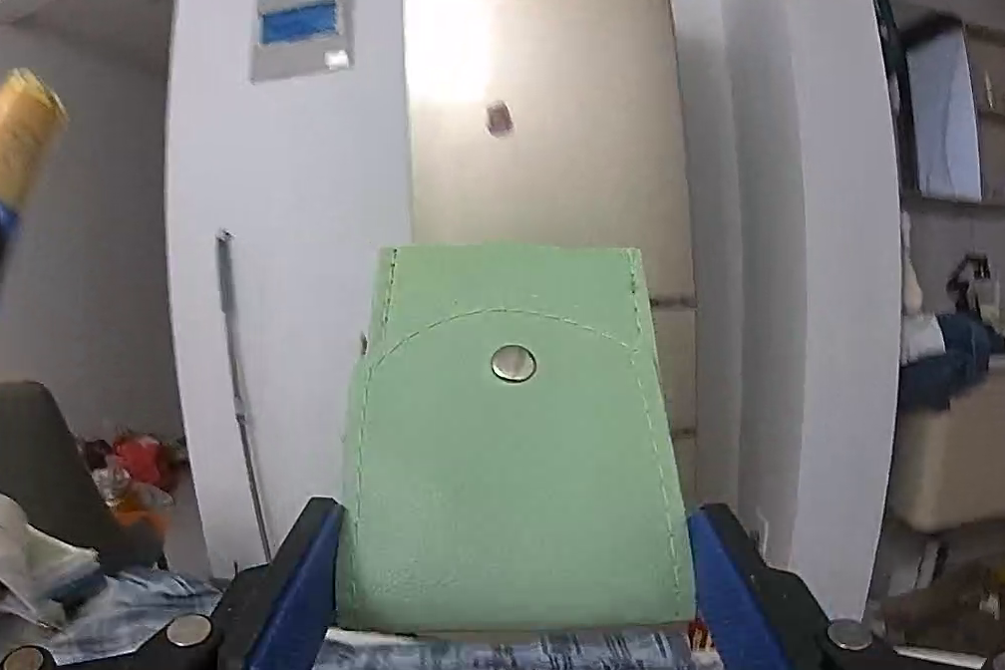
(1) If the green pouch stays put, does the plaid cloth at (515, 666) need a nudge closer to the camera or farther from the camera to meet it? Answer in JSON.
Solution: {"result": "closer"}
(2) Is the width of the green pouch under 10 cm? Answer in JSON.
Solution: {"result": true}
(3) For reaching the plaid cloth at (515, 666), does the green pouch go up or down in the picture? Answer in JSON.
Solution: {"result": "down"}
